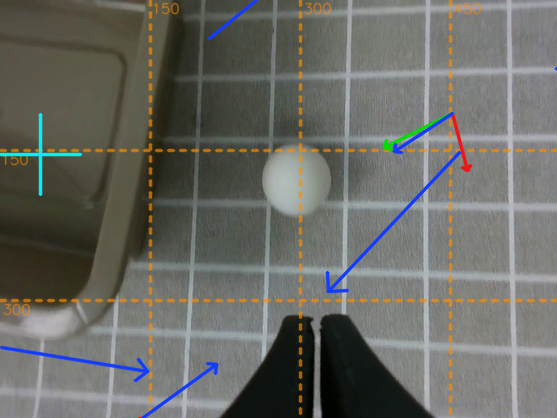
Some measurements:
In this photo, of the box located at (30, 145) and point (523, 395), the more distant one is the box located at (30, 145).
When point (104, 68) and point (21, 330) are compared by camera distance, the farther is point (104, 68).
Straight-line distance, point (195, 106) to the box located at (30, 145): 4.4 inches.
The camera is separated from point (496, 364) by 11.8 inches.
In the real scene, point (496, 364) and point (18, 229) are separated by 12.2 inches, point to point.
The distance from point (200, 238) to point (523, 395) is 8.4 inches.
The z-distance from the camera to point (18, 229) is 13.8 inches.
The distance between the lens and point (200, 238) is 13.3 inches.
